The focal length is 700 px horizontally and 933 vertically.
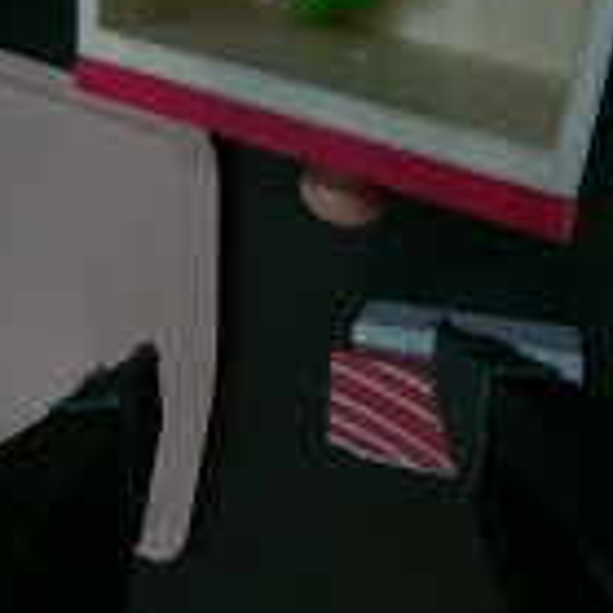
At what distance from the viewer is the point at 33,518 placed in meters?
0.083

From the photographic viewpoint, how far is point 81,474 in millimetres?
95

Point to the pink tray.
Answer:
(11, 235)

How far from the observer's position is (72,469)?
94 mm

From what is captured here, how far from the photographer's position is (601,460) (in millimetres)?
92

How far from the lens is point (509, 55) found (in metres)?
0.202
